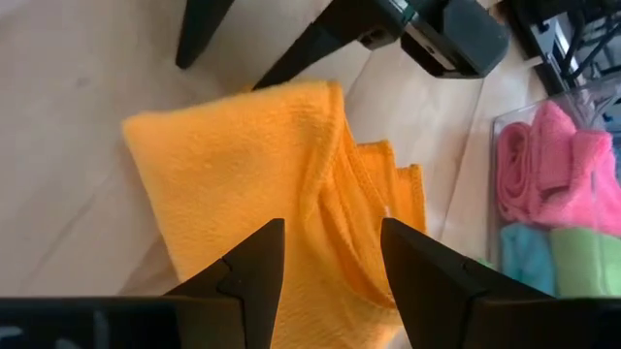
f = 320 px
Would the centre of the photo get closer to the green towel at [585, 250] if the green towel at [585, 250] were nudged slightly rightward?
No.
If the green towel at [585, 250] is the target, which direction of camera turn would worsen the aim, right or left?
Left.
